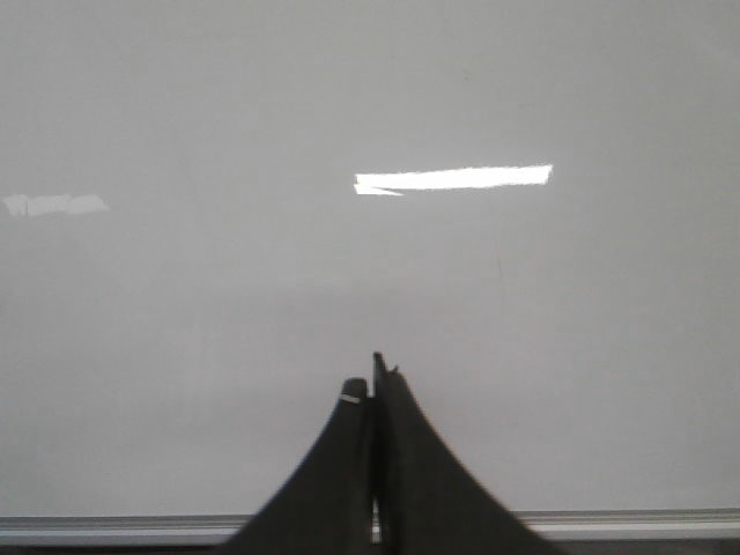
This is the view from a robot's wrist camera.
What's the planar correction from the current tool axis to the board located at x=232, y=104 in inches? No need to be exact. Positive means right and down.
(-3, -2)

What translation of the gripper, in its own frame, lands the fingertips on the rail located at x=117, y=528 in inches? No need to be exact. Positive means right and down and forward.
(-7, 9, 7)

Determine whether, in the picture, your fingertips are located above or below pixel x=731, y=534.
above

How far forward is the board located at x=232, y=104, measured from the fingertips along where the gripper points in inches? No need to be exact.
10

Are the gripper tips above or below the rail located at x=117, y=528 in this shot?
above

